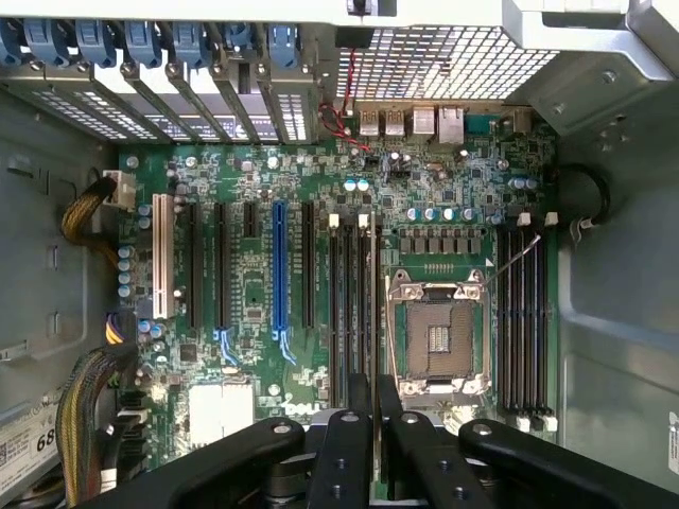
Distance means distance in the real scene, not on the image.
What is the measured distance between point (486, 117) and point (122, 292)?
284mm

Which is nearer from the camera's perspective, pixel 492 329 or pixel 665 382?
pixel 665 382

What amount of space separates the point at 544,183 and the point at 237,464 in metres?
0.30

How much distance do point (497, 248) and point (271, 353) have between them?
183 millimetres

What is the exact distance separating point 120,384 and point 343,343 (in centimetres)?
15.2

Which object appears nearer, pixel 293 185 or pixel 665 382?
pixel 665 382

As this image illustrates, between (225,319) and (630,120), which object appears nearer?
(630,120)

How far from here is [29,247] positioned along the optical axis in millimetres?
219

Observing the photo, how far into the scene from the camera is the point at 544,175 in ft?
1.02

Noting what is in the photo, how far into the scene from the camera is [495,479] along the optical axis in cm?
9.5

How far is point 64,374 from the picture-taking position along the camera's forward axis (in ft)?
0.81

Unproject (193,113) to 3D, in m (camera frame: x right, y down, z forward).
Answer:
(-0.084, -0.084, 0.239)

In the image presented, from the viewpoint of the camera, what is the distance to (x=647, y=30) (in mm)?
172

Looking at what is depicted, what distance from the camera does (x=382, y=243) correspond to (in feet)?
1.00

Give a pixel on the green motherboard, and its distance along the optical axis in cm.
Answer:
(256,308), 30.2 cm

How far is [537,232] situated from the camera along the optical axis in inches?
12.08

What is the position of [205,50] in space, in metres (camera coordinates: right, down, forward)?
(-0.060, -0.094, 0.185)

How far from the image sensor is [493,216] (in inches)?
11.91

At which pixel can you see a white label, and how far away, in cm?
(22, 453), 21.6 cm
